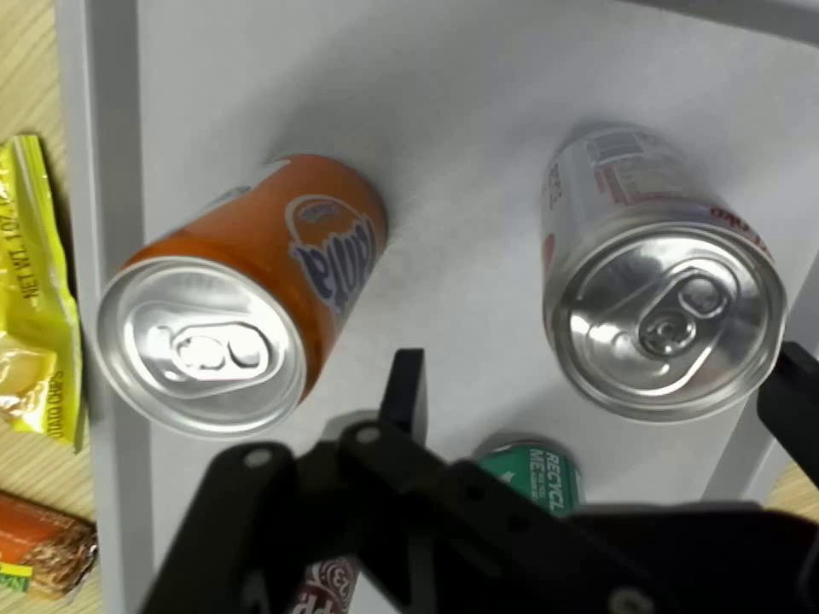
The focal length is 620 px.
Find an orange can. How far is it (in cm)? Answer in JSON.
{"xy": [254, 281], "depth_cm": 15.0}
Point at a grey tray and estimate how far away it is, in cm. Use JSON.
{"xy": [472, 112], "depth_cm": 22.9}
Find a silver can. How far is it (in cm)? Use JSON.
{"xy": [666, 329], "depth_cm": 14.6}
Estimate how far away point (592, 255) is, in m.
0.142
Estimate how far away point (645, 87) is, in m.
0.222
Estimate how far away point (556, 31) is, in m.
0.216
